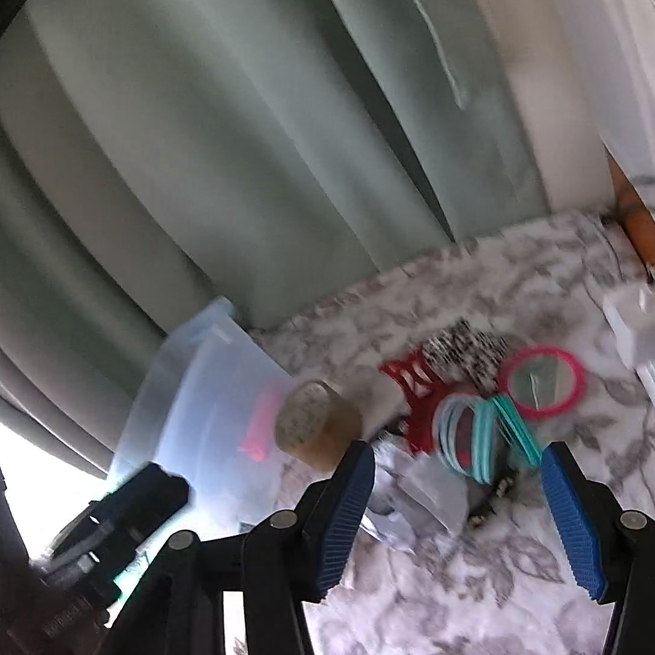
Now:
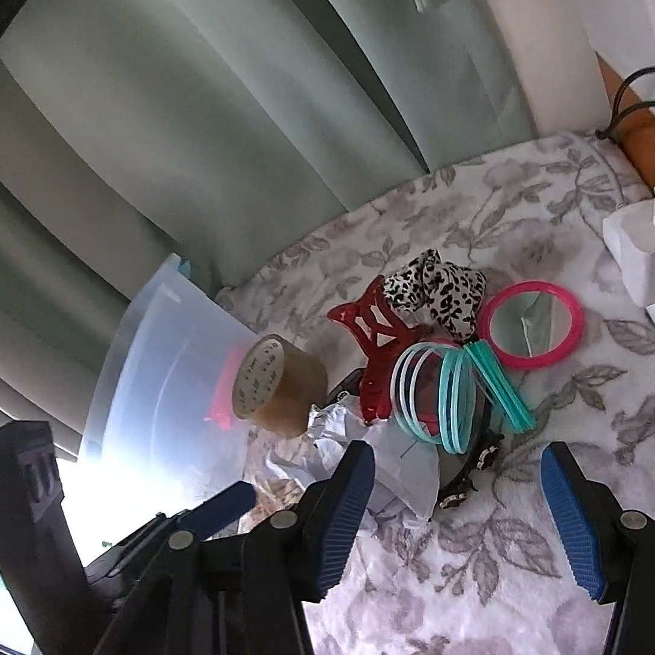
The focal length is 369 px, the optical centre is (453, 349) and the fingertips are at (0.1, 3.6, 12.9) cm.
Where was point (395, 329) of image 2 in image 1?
[433, 383]
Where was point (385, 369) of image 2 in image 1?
[425, 415]
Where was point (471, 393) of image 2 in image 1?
[494, 435]
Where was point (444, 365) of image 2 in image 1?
[476, 414]
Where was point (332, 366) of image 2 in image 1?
[367, 409]
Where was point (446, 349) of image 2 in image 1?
[475, 401]
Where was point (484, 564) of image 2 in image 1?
[501, 573]
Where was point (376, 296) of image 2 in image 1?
[417, 355]
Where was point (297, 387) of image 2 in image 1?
[334, 426]
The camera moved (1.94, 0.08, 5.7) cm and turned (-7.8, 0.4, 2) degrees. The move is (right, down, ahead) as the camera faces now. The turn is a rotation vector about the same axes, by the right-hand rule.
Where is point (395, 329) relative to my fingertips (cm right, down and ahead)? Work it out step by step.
In image 1: (433, 383)
Lens distortion: small
Corrected for the turn = (433, 383) rotated by (7.8, -0.4, -2) degrees = (431, 333)
Shift in x = 431 - 395 = 36 px
Pixels from centre = 431 - 453 = -22 px
Depth = (focal length * move right - pixels from centre * move ahead) / shift = (369 * 1.94 - (-22) * 5.7) / 36 = (715.86 - (-125.4)) / 36 = 841.26 / 36 = 23.4 cm
Right of the camera = (x - centre x) * depth / focal length = (395 - 453) * 23.4 / 369 = -3.7 cm
Down from the camera = (y - centre y) * depth / focal length = (329 - 349) * 23.4 / 369 = -1.3 cm
Offset = (right, down, depth) - fingertips = (-3.7, -1.3, 23.4) - (0.1, 3.6, 12.9) = (-3.8, -4.9, 10.5) cm
Is that point where the fingertips would close? no
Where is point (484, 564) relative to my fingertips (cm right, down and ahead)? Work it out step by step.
In image 1: (501, 573)
Lens distortion: too large to triangulate
Estimated depth ≈ 19.2 cm
Right of the camera ≈ 1.8 cm
Down from the camera ≈ 12.8 cm
Offset = (right, down, depth) - fingertips = (1.8, 12.8, 19.2) - (0.1, 3.6, 12.9) = (1.7, 9.2, 6.3) cm
Is that point where the fingertips would close? no
